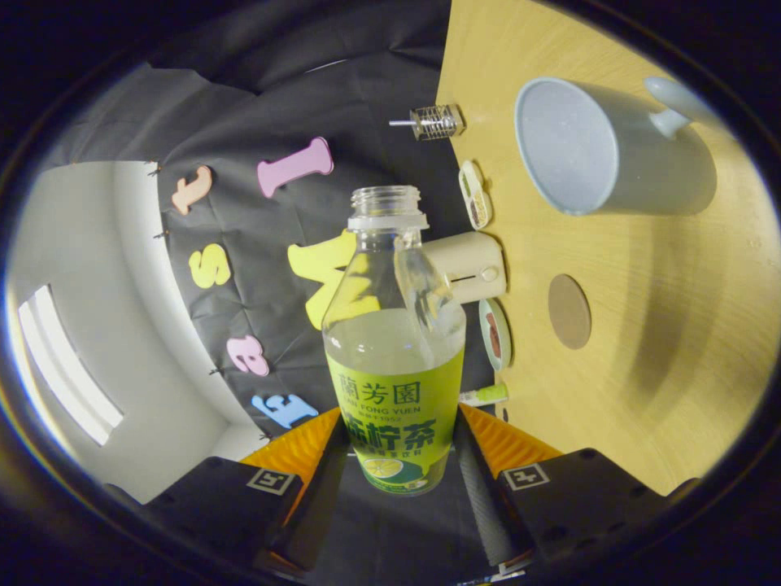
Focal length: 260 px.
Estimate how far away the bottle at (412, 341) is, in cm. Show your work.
Actual size ~ 5.0 cm
Endpoints: (324, 341), (464, 341)
Size in the image = 464 - 324 = 140 px
Depth = focal length * actual size / size in the image = 260 * 5.0 / 140 = 9.3 cm
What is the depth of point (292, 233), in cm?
77.5
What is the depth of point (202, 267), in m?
0.851
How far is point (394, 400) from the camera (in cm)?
8.5
